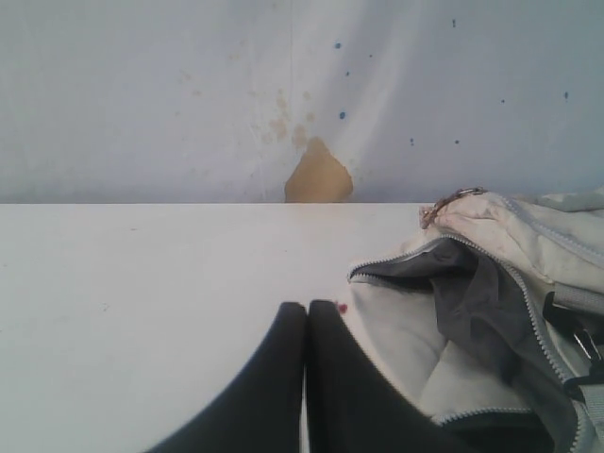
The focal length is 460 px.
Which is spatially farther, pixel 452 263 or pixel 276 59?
pixel 276 59

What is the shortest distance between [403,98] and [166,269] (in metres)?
0.443

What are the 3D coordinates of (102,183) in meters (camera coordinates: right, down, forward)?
(-0.337, -0.038, 0.794)

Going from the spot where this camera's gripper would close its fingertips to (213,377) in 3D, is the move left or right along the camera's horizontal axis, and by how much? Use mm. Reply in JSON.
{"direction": "left", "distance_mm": 77}

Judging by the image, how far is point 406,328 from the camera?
1.357ft

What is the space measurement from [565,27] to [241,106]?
502 mm

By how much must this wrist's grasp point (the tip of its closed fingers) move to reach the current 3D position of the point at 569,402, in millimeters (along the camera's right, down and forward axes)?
(157, 84, 157)

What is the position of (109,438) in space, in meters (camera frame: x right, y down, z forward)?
(-0.141, 0.172, 0.347)

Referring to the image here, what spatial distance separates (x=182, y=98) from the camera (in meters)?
0.730

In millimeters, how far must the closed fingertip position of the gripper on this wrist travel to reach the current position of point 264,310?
382

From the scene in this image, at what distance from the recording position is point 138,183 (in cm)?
79.3

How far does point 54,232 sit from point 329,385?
70.2 cm

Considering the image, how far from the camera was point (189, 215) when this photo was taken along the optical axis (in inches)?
29.06

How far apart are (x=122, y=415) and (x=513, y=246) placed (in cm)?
32.6

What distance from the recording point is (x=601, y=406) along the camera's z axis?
266 millimetres

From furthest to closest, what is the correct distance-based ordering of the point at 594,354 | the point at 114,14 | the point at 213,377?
the point at 114,14, the point at 213,377, the point at 594,354

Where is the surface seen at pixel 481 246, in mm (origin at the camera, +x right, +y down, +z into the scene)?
(146, 33, 376)

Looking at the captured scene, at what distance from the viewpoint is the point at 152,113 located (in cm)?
74.0

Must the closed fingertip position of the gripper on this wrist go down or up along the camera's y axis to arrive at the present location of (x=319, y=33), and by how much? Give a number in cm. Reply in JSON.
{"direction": "up", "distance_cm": 28.7}

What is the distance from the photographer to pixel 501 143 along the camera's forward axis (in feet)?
2.554

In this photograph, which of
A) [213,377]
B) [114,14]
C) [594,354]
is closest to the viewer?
[594,354]

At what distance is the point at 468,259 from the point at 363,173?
0.384 metres

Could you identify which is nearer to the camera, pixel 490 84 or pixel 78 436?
pixel 78 436

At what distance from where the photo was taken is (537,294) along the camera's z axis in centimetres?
33.0

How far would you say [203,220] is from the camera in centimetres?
71.8

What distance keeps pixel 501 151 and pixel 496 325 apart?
52.4cm
